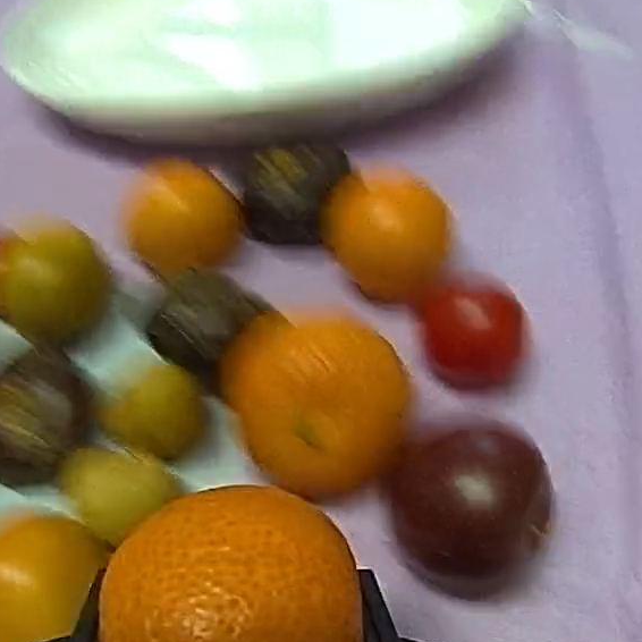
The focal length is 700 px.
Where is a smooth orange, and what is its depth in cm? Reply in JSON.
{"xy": [230, 599], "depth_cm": 8.8}
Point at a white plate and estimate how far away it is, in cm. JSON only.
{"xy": [243, 25], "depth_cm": 32.5}
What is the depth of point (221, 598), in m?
0.088
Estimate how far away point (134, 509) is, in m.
0.163
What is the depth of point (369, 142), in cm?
25.7
